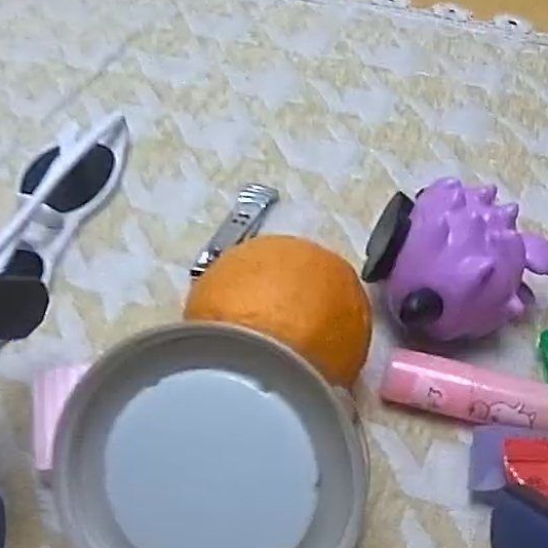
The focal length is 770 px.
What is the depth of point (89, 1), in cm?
41.1
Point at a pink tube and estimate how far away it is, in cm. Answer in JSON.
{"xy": [430, 383], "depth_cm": 22.4}
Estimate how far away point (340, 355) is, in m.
0.205
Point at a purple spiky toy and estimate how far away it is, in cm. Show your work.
Location: (447, 253)
Endpoints: (394, 195), (510, 320)
Span in pixels = √((510 − 394)² + (320 − 195)²) = 171 px
Real span ≈ 5.4 cm
Depth = focal length × real span ÷ span in pixels = 770 × 5.4 ÷ 171 = 24.3 cm
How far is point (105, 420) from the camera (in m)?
0.183
